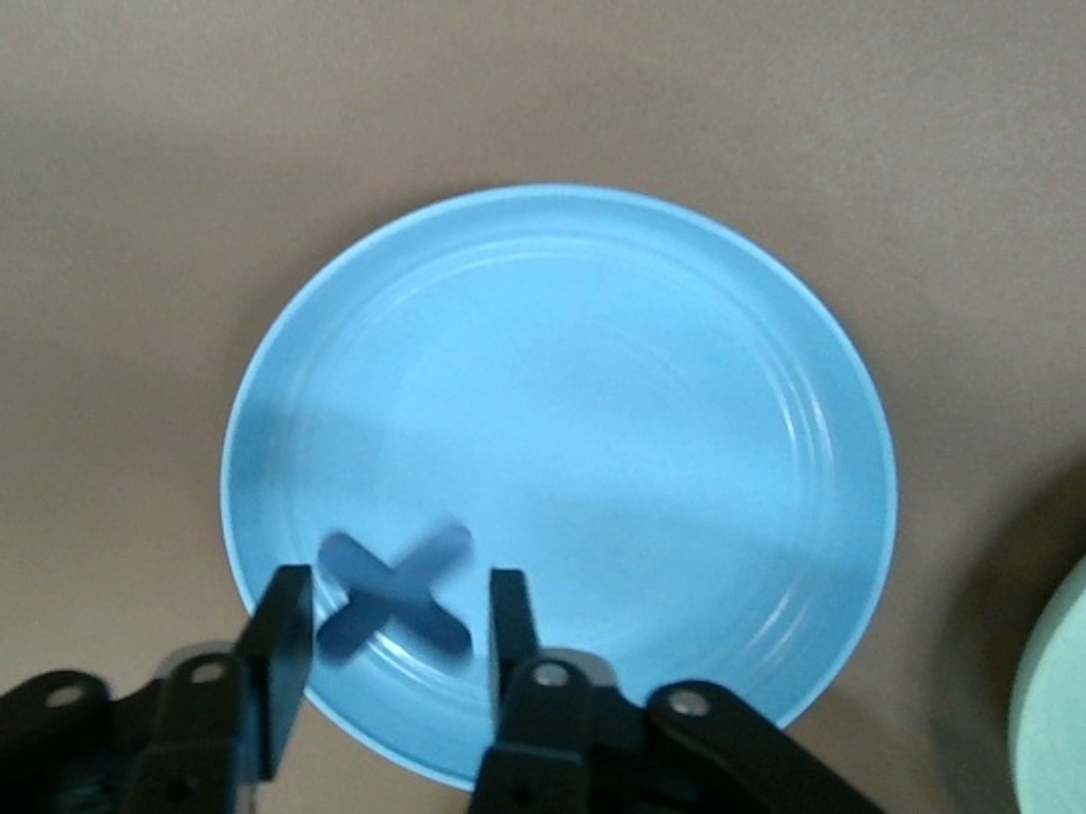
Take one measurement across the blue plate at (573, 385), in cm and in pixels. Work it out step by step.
True size ≈ 19.3 cm
Edges: (226, 536), (881, 410)
Size in pixels = √((881 − 226)² + (536 − 410)²) = 667 px
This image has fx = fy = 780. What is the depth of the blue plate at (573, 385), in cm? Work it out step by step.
Depth = focal length × true size ÷ size in pixels = 780 × 19.3 ÷ 667 = 22.6 cm
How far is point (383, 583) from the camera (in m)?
0.214
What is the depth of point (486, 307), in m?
0.236
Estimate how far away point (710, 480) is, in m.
0.242
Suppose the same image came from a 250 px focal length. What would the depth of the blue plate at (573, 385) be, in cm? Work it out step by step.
Depth = focal length × true size ÷ size in pixels = 250 × 19.3 ÷ 667 = 7.2 cm
